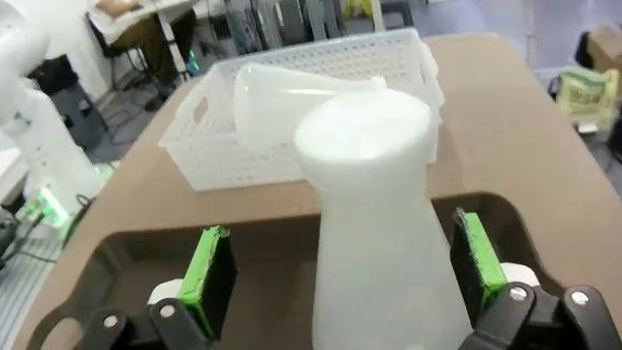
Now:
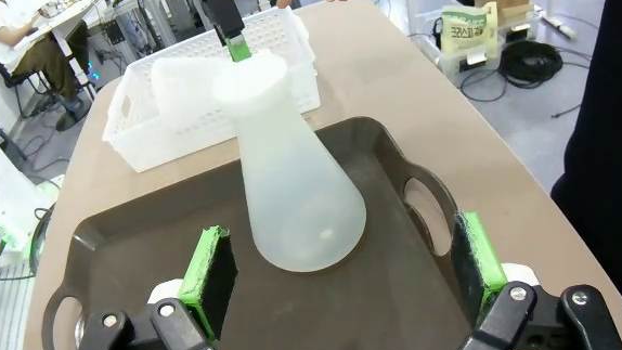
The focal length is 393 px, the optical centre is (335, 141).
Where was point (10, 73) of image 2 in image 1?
[108, 43]
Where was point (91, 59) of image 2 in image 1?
[194, 49]
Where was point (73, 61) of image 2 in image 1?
[173, 46]
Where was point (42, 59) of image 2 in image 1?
[143, 37]
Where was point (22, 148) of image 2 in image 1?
[105, 119]
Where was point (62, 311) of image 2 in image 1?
[58, 332]
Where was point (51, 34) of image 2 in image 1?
[156, 15]
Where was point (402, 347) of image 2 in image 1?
out of view
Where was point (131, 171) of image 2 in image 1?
[187, 188]
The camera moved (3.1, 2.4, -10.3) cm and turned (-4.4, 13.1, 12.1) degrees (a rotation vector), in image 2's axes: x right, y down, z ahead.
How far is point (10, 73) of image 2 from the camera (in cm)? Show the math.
Same point in image 1: (108, 43)
Lens distortion: too large to triangulate
Depth by eye ≈ 206.5 cm
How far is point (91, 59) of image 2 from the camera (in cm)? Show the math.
Same point in image 1: (194, 49)
Lens distortion: too large to triangulate
Depth by eye ≈ 241.6 cm
